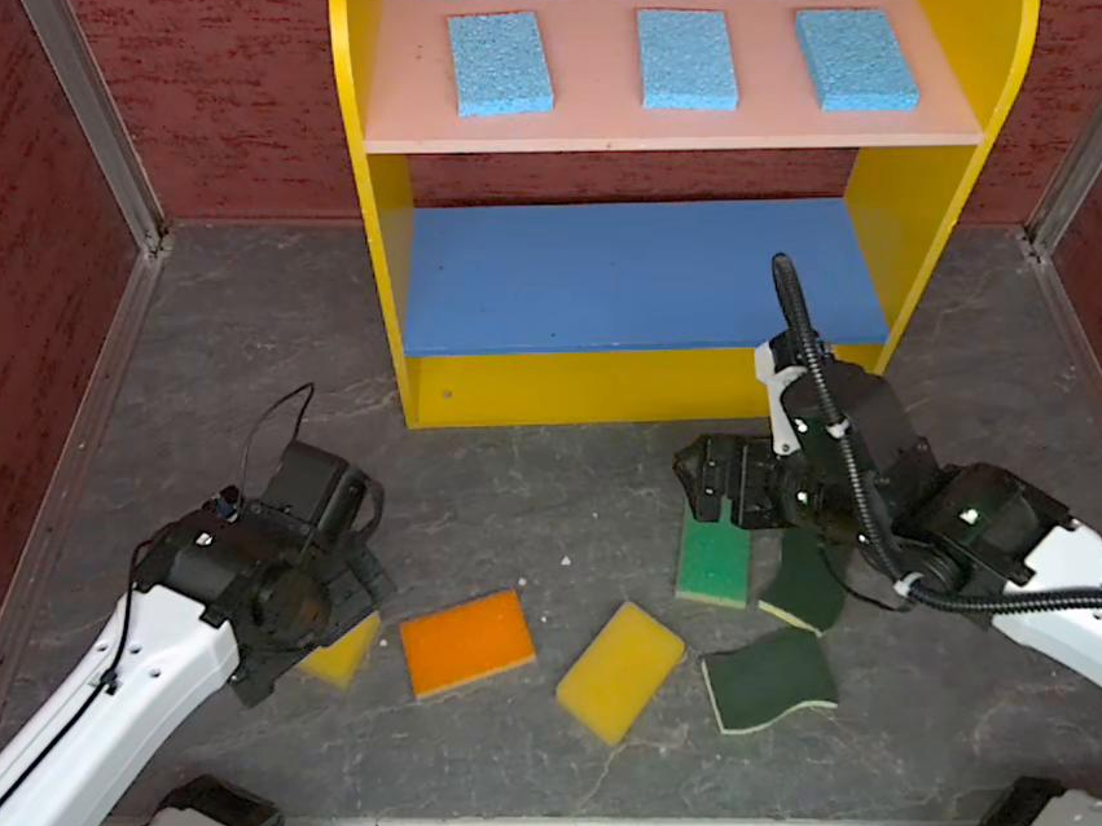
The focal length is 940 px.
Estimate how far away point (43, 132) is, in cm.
103.4
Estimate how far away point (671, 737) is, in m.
0.842
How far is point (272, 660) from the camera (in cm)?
69.9
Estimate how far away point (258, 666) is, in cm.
69.7
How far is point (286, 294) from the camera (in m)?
1.176
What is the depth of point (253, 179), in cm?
122.4
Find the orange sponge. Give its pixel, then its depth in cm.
(448, 649), 87.5 cm
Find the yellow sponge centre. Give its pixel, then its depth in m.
(613, 688), 0.855 m
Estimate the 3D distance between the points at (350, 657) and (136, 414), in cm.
40.5
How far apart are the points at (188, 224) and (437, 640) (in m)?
0.683
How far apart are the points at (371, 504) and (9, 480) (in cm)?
53.6
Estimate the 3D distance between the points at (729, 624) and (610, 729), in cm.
15.6
